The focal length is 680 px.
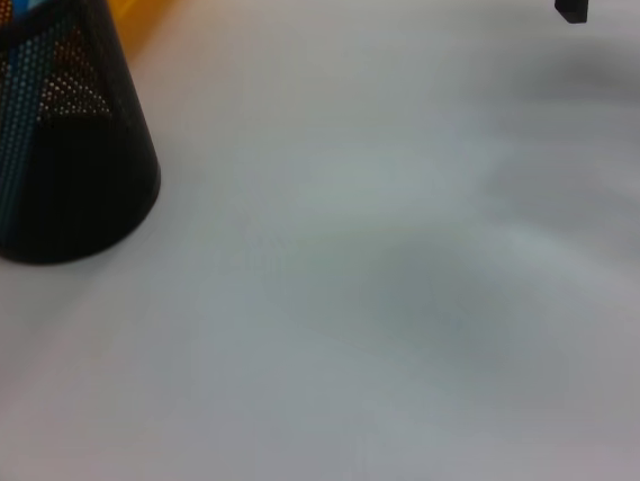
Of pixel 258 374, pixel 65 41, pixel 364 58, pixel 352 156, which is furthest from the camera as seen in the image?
pixel 364 58

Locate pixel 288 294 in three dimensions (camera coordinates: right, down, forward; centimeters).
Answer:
(-1.2, 2.0, 25.7)

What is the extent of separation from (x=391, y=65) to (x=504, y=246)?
4.60 inches

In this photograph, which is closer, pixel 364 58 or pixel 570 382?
pixel 570 382

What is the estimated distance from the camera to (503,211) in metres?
0.28

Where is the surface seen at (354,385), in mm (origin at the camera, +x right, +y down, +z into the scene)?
(12, 49, 234)

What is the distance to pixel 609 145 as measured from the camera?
297mm

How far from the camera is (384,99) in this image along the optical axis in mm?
321

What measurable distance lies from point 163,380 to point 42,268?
0.241ft

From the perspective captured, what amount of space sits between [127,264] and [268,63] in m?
0.13

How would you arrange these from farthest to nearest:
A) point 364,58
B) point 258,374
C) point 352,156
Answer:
point 364,58 → point 352,156 → point 258,374

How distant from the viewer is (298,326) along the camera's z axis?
0.815 ft

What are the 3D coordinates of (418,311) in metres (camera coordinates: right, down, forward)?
(0.036, 0.026, 0.250)

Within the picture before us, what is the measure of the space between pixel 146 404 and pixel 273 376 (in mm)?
44

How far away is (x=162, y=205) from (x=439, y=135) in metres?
0.12

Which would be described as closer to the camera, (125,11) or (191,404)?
(191,404)

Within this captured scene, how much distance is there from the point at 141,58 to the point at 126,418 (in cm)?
19.4

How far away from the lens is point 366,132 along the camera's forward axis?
30.8 cm

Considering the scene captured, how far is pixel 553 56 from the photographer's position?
1.098ft

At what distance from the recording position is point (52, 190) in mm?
243

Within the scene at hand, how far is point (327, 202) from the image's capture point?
28.4 cm

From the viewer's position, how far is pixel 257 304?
0.836 ft

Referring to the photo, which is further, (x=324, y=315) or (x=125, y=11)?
(x=125, y=11)
